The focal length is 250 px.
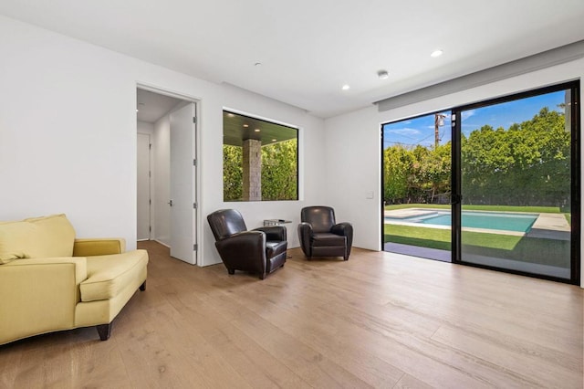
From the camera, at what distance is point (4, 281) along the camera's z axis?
1.67 metres

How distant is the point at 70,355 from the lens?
1.69 meters

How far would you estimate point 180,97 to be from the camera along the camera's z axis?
141 inches

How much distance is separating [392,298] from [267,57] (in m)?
3.14

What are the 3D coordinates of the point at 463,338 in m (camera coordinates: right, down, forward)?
(1.29, 1.08, 1.88)

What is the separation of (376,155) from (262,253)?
2949 mm

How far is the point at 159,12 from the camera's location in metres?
2.33

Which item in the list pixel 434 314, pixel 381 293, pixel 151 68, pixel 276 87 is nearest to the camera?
pixel 434 314

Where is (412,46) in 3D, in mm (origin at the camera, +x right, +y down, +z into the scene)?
(1388, -1702, 2875)

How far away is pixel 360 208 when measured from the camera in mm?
5027

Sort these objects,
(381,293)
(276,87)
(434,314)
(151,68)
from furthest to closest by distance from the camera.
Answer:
(276,87), (151,68), (381,293), (434,314)

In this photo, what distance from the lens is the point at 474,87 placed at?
11.8ft

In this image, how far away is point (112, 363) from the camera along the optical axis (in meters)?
1.60

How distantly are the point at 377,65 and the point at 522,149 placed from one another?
225 cm

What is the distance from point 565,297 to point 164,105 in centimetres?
622

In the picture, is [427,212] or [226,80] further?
[427,212]

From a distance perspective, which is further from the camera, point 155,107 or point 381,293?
point 155,107

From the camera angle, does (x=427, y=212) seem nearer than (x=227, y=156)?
No

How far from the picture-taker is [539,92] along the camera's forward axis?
3213 millimetres

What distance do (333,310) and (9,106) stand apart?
11.9ft

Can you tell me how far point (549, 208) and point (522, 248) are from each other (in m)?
0.61

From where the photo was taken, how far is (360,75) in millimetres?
3602

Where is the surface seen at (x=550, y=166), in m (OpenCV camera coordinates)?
(3.28, -0.35, 3.18)
